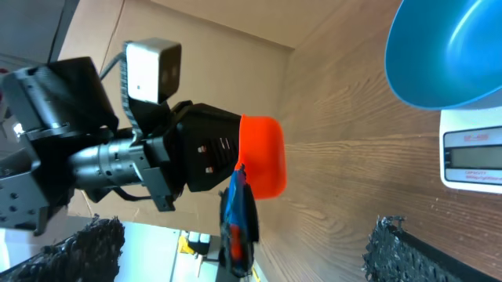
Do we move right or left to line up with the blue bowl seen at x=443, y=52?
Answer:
Right.
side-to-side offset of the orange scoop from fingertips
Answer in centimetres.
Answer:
Right by 0.8 centimeters.
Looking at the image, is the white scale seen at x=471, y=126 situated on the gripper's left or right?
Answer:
Right.
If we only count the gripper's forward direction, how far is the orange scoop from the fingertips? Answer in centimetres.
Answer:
7.5 centimeters.
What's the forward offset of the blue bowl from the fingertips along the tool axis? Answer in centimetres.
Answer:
23.0 centimeters.
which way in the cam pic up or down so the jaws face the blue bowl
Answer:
Up.
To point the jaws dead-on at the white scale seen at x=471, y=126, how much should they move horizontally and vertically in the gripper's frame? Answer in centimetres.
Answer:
Right by 23.1 centimeters, down by 2.5 centimeters.
